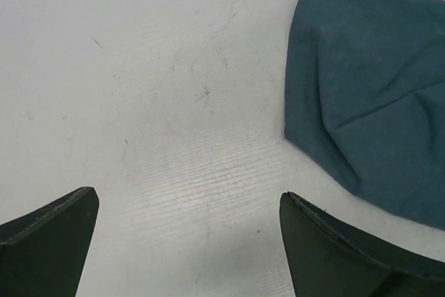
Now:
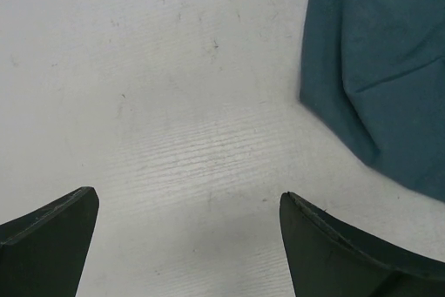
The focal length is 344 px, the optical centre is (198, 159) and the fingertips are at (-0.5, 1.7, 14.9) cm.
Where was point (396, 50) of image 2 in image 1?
[370, 87]
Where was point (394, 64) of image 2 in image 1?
[368, 100]
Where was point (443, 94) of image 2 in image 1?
[417, 125]
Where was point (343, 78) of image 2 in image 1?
[323, 116]
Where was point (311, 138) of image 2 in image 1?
[298, 172]
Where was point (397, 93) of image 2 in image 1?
[374, 127]
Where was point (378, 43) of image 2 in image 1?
[353, 82]
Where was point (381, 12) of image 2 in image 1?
[353, 54]
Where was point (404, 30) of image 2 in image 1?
[376, 69]
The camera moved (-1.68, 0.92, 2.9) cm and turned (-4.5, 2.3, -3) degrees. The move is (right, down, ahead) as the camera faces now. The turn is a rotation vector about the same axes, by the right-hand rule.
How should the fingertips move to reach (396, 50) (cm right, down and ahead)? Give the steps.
Match in image 1: (370, 87)
Lens distortion: small
With the camera's turn undone = (370, 87) rotated by (4.5, -2.3, 3) degrees = (360, 69)
Disparity in x = 360 − 396 = -36 px
Pixels from centre = 360 − 198 = 162 px
Depth = (focal length × move right − pixels from centre × move ahead) / disparity = (344 × (-1.68) − 162 × 2.9) / (-36) = (-577.92 − 469.8) / (-36) = -1047.72 / (-36) = 29.1 cm
Right of the camera ≈ 17.0 cm
Down from the camera ≈ -9.5 cm
From the fingertips = (right, down, depth) − fingertips = (17.0, -9.5, 29.1) − (-0.5, 1.7, 14.9) = (17.5, -11.2, 14.2) cm
Between the fingers? no
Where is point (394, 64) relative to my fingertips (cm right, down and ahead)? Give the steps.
Match in image 1: (368, 100)
Lens distortion: small
With the camera's turn undone = (368, 100) rotated by (4.5, -2.3, 3) degrees = (357, 82)
Disparity in x = 357 − 394 = -37 px
Pixels from centre = 357 − 198 = 159 px
Depth = (focal length × move right − pixels from centre × move ahead) / disparity = (344 × (-1.68) − 159 × 2.9) / (-37) = (-577.92 − 461.1) / (-37) = -1039.02 / (-37) = 28.1 cm
Right of the camera ≈ 16.2 cm
Down from the camera ≈ -7.9 cm
From the fingertips = (right, down, depth) − fingertips = (16.2, -7.9, 28.1) − (-0.5, 1.7, 14.9) = (16.7, -9.6, 13.2) cm
Between the fingers? no
